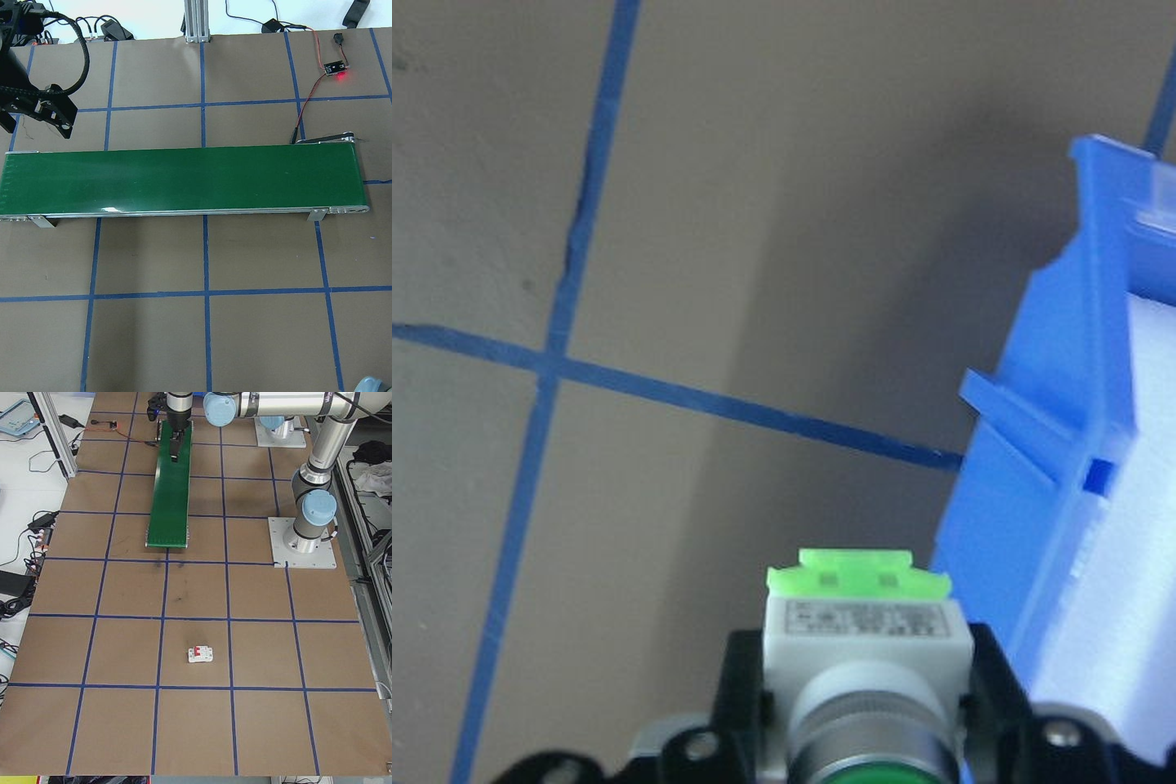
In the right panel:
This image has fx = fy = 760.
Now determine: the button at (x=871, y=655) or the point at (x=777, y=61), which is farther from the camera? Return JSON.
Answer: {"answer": "point at (x=777, y=61)"}
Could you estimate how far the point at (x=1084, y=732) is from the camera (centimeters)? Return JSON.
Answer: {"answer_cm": 11.1}
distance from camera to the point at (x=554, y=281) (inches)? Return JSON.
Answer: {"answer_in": 13.3}
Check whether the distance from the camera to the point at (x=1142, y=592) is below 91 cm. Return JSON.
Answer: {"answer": true}
